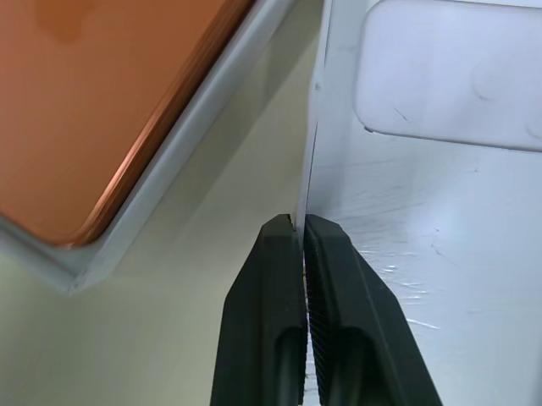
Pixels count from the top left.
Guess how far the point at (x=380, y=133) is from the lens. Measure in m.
approximately 0.103 meters
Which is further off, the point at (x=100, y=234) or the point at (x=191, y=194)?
the point at (x=191, y=194)
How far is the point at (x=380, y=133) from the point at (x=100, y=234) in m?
approximately 0.090 meters
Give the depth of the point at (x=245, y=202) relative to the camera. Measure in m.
approximately 0.122 meters
